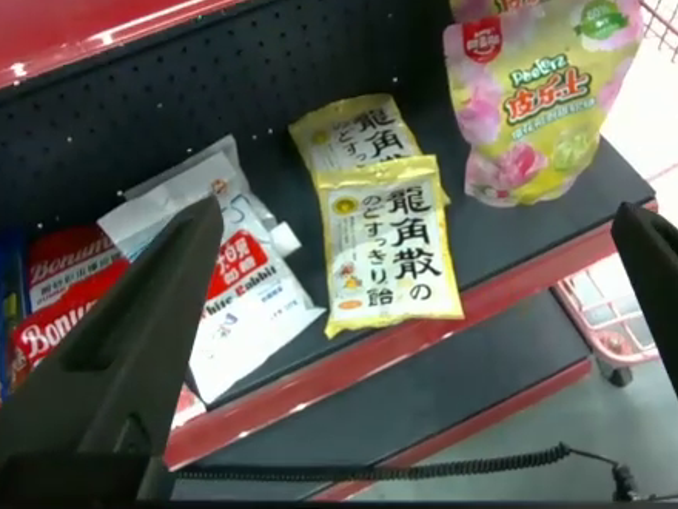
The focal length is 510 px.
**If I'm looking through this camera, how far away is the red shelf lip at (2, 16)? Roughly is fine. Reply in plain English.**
Depth: 13 cm.

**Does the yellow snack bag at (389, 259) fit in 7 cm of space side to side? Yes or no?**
No.

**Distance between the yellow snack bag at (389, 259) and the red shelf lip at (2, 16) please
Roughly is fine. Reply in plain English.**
Roughly 39 cm in a straight line.

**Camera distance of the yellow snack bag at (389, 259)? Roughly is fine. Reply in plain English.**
50 cm.

